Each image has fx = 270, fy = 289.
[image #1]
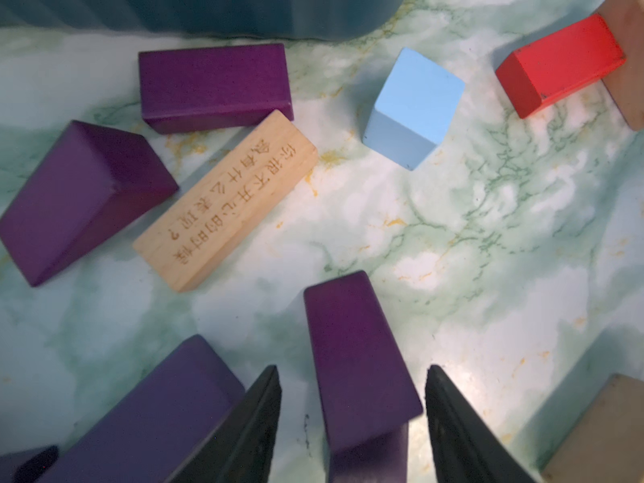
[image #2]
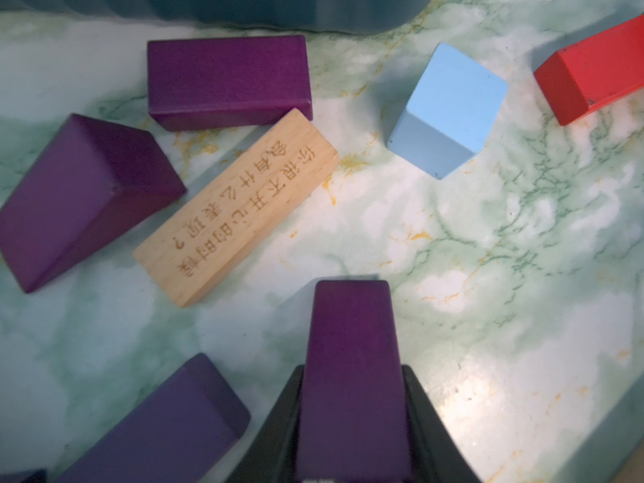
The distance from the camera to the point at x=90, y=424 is eleven centimetres.
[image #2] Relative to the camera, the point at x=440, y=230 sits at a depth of eleven centimetres.
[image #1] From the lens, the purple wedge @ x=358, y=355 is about ten centimetres away.
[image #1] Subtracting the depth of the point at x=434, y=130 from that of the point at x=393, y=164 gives three centimetres.
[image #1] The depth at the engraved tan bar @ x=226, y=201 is eleven centimetres.
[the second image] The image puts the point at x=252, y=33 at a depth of twelve centimetres.
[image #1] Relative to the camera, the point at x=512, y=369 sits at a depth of twelve centimetres.
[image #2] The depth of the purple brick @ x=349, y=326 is nine centimetres.
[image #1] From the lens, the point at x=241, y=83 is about twelve centimetres away.
